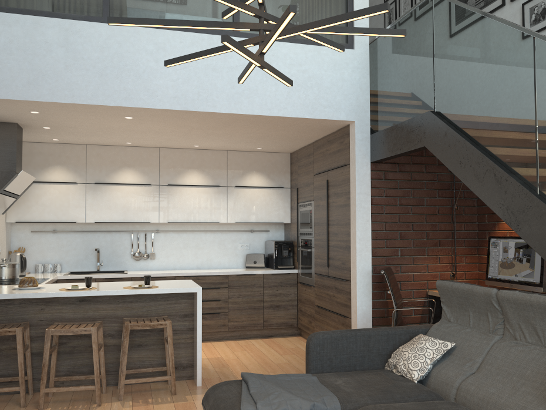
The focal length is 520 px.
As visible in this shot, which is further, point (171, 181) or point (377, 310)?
point (171, 181)

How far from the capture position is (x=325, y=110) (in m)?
4.95

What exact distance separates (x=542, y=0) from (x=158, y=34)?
336 centimetres

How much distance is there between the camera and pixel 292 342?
6.29 m

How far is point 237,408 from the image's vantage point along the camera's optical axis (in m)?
2.70

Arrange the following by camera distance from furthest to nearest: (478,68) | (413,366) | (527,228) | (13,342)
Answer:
(13,342)
(478,68)
(413,366)
(527,228)

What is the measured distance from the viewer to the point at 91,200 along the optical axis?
6.32 metres

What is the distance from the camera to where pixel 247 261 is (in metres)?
6.95

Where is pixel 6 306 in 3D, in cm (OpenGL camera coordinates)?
(-220, -84, -434)

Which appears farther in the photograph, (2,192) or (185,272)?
(185,272)

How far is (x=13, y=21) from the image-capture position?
4264mm

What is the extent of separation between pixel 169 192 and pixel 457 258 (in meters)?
3.51

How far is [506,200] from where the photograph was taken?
3207 mm

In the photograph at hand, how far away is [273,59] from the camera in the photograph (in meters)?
4.84

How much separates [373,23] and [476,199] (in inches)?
141

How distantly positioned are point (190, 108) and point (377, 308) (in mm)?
2550

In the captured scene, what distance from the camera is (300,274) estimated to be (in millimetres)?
7125

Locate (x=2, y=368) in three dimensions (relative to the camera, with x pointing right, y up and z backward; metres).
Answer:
(-2.22, -1.34, -4.30)

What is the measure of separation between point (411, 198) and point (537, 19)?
193cm

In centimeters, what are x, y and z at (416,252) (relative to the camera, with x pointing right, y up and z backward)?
(142, -47, -513)

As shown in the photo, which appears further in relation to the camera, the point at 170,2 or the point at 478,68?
the point at 170,2

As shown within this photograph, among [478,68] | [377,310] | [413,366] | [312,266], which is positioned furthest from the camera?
[312,266]

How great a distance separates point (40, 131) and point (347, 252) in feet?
11.4
